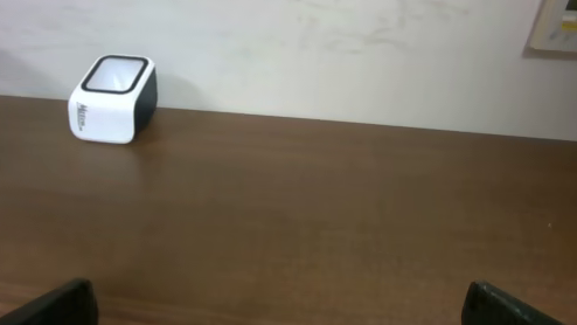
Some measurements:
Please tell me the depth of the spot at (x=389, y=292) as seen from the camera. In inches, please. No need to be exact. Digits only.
13

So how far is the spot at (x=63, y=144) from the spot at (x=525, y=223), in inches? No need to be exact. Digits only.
23

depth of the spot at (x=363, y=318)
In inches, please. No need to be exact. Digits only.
12

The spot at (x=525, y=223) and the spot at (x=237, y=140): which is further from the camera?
spot at (x=237, y=140)

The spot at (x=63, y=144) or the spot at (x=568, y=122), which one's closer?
spot at (x=63, y=144)

